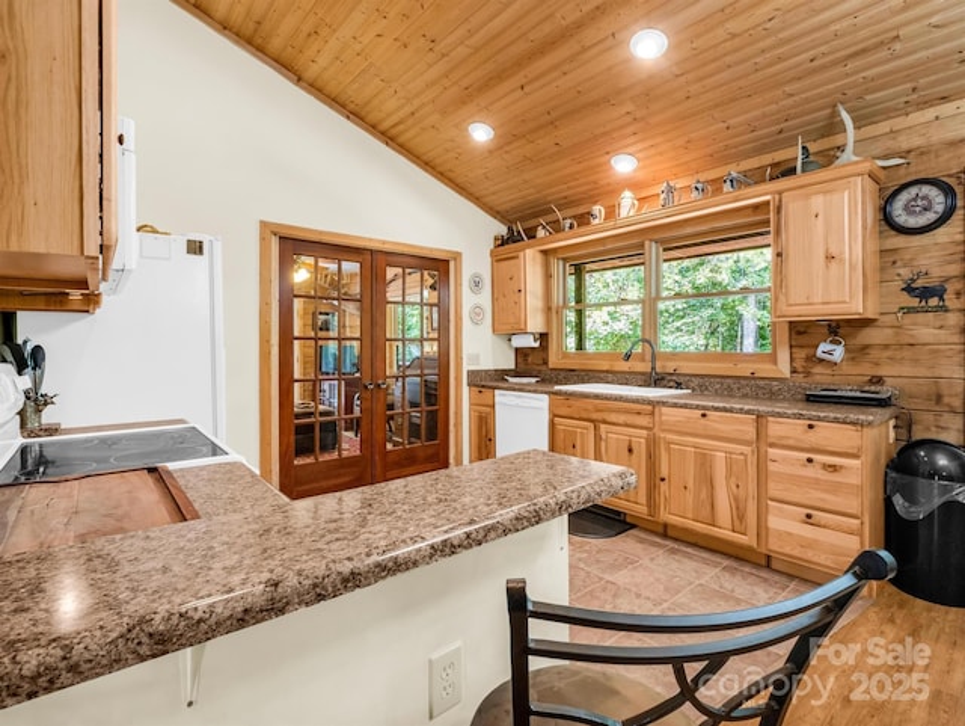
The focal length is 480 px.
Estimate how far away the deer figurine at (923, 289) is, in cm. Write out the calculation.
Edges: (900, 289), (947, 289)
True span ≈ 24.3 cm
Span in the image = 947 − 900 = 47 px
Distance from the camera = focal length × true span / span in the image = 480 × 24.3 / 47 = 248.2 cm
